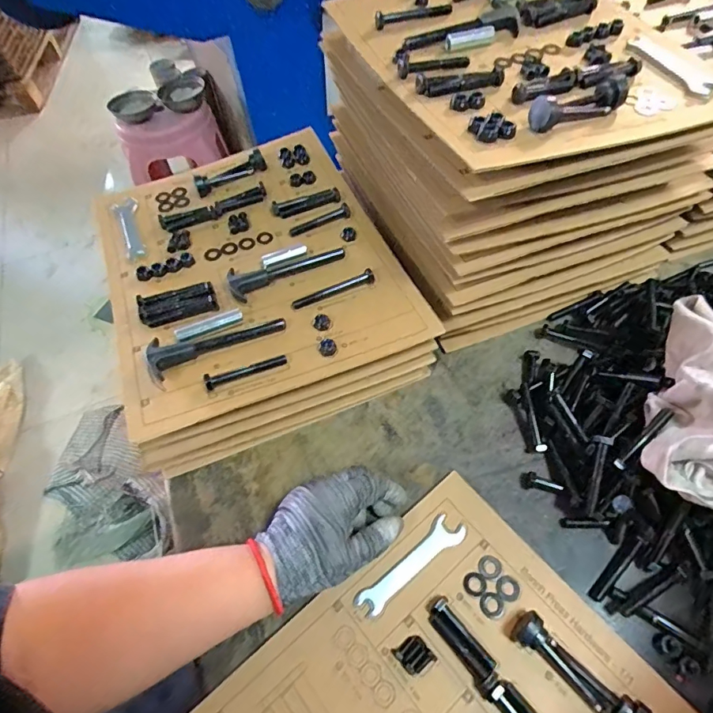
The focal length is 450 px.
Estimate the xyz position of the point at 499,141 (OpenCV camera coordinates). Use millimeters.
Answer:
(118, -178, 375)

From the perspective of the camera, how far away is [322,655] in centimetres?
36.8

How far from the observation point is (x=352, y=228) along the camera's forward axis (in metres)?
0.527

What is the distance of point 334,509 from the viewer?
374 millimetres

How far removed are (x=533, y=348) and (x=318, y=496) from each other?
30.6cm

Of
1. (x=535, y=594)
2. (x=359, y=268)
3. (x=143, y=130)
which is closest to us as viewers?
(x=535, y=594)

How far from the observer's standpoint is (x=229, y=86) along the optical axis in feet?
4.588

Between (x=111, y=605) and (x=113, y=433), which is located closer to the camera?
(x=111, y=605)

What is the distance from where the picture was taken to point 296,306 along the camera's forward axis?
0.471m

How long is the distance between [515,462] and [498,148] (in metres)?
0.294

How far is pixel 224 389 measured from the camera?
40.7 centimetres

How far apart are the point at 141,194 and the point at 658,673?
72.4cm

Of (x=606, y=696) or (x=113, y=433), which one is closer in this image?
(x=606, y=696)

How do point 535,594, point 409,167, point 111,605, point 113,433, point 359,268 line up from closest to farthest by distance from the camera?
point 111,605
point 535,594
point 409,167
point 359,268
point 113,433

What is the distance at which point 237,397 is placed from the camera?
1.331 feet

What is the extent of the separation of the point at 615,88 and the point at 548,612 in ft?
1.480

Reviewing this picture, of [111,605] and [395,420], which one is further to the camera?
[395,420]

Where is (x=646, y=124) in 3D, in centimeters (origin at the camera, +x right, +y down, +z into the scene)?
(25.5, -20.4, 39.9)

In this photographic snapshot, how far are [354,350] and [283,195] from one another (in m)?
0.254

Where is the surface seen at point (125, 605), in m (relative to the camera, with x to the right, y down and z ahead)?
(-0.170, 0.184, 0.333)

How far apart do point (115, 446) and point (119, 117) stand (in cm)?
101.5

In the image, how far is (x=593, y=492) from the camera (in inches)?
15.82

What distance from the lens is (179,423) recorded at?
0.392 meters
